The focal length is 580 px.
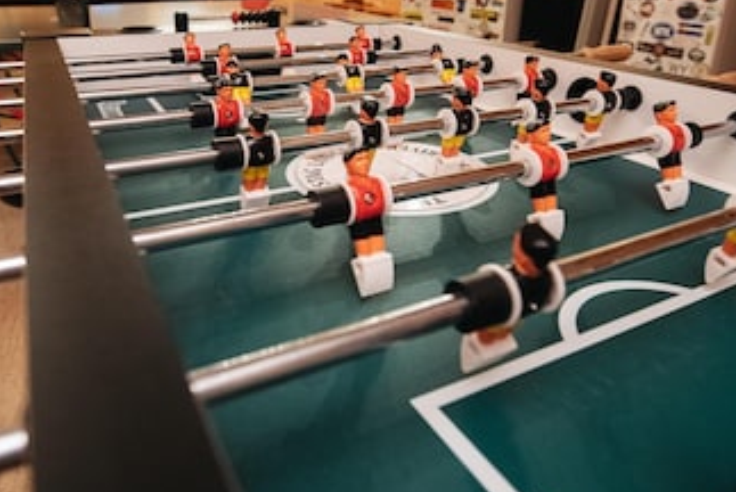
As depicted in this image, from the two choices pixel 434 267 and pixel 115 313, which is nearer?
pixel 115 313

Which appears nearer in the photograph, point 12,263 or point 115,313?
point 115,313

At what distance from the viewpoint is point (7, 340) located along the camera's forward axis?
6.54 ft

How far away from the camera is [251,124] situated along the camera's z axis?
0.94 metres

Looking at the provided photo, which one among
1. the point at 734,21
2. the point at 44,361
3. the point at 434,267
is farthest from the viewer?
the point at 734,21

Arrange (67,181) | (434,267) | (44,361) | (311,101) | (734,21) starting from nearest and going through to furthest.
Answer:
(44,361) < (67,181) < (434,267) < (311,101) < (734,21)

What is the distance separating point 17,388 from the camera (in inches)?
72.6

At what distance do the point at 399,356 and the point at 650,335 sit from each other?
0.99 feet

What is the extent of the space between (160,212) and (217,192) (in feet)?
0.40

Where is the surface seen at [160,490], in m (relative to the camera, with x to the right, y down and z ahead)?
(-0.11, 0.12, 0.31)

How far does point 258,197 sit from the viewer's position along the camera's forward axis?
38.2 inches

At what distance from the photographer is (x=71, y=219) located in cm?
55

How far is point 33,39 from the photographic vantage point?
69.5 inches

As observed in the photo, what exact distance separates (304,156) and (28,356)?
0.91 meters

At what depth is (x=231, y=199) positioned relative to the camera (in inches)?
40.4

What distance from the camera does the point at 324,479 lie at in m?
0.50

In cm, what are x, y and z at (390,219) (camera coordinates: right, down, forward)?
(3, -5, 96)

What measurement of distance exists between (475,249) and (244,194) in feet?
1.28

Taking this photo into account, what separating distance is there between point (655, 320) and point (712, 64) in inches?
117

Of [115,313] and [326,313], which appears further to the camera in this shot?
[326,313]

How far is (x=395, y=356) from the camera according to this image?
0.65 meters

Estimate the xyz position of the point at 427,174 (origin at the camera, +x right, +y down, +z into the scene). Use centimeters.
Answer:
(12, -16, 124)

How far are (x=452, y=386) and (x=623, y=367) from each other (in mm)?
194
